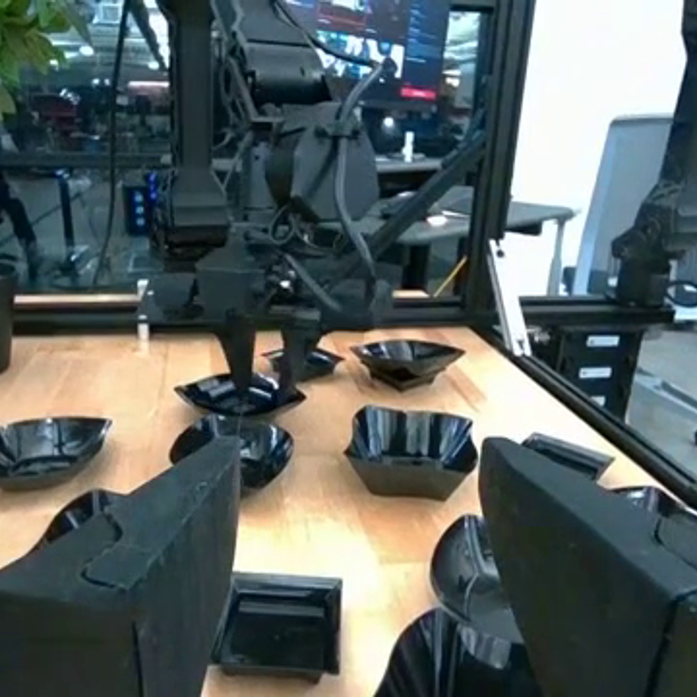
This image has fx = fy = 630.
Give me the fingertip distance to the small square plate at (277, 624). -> The gap is 235 millimeters.
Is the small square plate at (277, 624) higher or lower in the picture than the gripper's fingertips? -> The small square plate at (277, 624) is lower in the picture.
